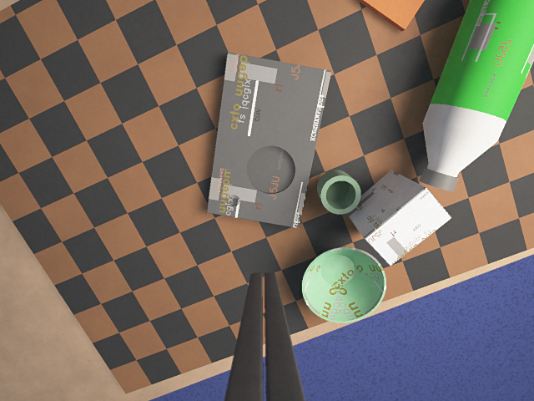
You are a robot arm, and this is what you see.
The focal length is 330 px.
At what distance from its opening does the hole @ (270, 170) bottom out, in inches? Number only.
0.2
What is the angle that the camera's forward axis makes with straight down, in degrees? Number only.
15
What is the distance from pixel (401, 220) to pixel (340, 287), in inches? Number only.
5.2
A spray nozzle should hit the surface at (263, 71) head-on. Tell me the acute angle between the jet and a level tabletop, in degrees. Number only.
90
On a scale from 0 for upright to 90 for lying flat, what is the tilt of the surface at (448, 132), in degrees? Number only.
41
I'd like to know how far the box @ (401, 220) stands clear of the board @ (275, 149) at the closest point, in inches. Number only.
1.7
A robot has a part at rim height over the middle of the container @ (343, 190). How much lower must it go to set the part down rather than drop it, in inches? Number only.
1.2
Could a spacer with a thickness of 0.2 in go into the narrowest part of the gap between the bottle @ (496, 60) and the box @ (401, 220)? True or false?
true
